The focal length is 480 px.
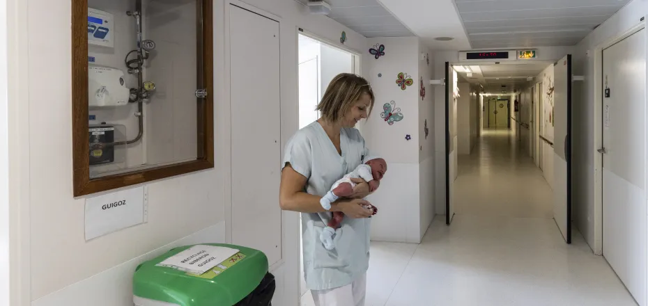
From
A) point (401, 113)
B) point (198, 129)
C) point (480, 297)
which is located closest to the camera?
point (198, 129)

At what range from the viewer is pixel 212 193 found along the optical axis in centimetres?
237

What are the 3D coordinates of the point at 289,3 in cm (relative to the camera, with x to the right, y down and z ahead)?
(-23, -100, 325)

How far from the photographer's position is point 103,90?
1.77m

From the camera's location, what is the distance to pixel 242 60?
2.63 meters

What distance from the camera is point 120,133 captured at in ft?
6.27

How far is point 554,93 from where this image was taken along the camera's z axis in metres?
5.96

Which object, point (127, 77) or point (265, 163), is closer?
point (127, 77)

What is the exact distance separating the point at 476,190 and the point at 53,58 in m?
8.05

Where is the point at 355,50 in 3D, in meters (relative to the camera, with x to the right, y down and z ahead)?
(0.31, -1.03, 4.86)

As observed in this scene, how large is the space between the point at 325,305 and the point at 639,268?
2703 millimetres

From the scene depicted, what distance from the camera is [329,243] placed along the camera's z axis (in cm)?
188

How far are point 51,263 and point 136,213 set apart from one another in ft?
1.24

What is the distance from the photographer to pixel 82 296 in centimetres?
161

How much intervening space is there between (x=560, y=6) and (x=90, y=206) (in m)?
3.60

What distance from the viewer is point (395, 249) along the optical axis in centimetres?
511

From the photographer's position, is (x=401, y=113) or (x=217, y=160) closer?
(x=217, y=160)

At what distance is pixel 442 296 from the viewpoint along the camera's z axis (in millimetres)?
3762

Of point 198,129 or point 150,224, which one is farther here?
point 198,129

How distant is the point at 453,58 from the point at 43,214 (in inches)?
220

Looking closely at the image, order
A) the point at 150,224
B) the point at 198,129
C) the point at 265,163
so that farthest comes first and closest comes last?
the point at 265,163 → the point at 198,129 → the point at 150,224

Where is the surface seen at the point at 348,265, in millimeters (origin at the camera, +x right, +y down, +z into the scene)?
(97, 454, 1952)

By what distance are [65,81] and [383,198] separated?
4.26 metres
